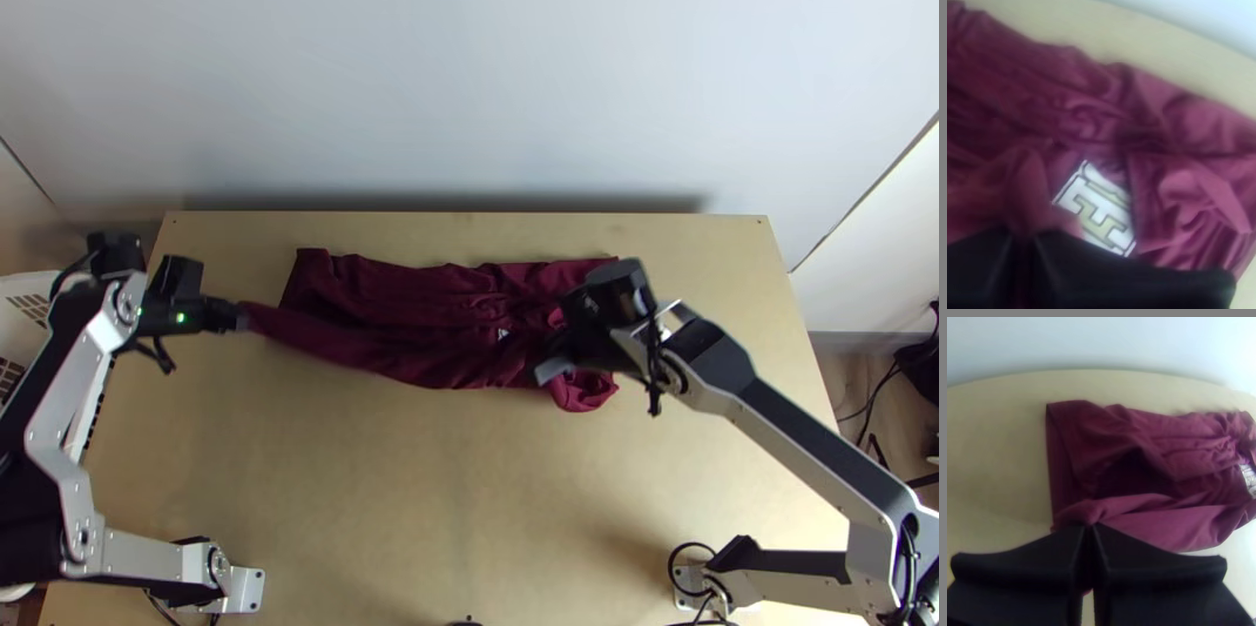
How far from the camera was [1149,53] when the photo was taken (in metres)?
0.39

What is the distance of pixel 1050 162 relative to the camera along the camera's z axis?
0.30 metres

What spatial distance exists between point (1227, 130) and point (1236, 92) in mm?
85

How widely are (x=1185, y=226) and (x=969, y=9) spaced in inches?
19.20

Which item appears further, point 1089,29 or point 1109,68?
point 1089,29

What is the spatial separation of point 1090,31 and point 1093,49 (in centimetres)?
4.1

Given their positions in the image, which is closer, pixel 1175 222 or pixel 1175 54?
pixel 1175 222

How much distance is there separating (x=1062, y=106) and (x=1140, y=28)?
0.19 metres

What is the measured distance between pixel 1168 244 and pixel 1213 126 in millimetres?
141

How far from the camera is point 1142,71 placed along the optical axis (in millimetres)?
349

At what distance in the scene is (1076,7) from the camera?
44.1 cm

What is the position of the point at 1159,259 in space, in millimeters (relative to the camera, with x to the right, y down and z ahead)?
(58, 97, 265)

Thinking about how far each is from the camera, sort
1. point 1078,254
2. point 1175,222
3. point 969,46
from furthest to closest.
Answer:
point 969,46 > point 1175,222 > point 1078,254

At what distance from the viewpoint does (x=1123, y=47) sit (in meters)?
0.40

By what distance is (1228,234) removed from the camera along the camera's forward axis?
0.913ft

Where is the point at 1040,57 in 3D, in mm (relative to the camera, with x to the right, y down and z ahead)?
(-75, -126, 366)

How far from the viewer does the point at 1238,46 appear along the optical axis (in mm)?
493

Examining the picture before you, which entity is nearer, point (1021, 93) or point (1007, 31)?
point (1021, 93)

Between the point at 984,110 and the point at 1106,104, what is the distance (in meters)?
0.14

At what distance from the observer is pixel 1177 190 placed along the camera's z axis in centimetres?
26.1

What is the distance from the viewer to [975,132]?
0.32 meters

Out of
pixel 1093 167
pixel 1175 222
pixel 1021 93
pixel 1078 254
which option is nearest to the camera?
pixel 1078 254

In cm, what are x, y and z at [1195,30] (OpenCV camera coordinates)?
(19.2, -22.8, 51.6)
